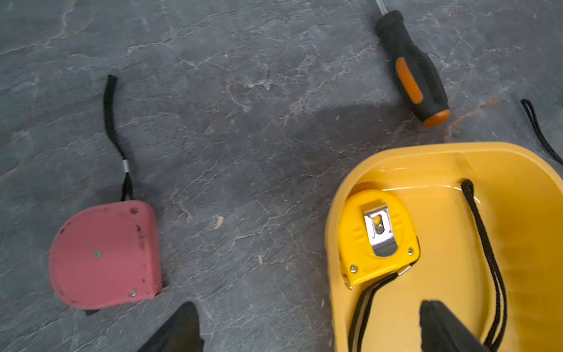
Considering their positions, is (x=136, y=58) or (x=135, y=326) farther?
(x=136, y=58)

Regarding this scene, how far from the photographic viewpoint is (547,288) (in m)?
0.191

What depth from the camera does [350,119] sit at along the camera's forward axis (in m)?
0.240

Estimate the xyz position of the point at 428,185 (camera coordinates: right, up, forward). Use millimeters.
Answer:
(119, -7, 230)

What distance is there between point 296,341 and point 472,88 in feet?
0.814

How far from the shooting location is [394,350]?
213 millimetres

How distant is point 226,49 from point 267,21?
4.3 centimetres

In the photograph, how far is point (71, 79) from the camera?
23.1 cm

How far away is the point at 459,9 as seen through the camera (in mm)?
266

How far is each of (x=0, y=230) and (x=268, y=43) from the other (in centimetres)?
22.3

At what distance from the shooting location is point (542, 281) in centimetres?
19.3

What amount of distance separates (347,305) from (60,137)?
0.233 m

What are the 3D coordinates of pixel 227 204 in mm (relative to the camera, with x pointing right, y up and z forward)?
(-38, -19, 224)

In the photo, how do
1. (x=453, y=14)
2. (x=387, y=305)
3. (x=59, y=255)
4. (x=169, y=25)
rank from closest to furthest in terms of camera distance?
(x=59, y=255), (x=387, y=305), (x=169, y=25), (x=453, y=14)

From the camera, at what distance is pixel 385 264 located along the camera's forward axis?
0.650 feet

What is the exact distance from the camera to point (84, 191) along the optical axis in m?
0.219

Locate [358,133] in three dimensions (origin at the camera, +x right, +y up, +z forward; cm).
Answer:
(6.5, 3.4, 23.9)

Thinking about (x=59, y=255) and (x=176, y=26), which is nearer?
(x=59, y=255)

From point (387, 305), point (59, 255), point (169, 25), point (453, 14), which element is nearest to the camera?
point (59, 255)

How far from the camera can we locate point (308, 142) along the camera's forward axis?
9.25 inches

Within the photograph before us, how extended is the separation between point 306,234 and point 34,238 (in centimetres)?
18.2
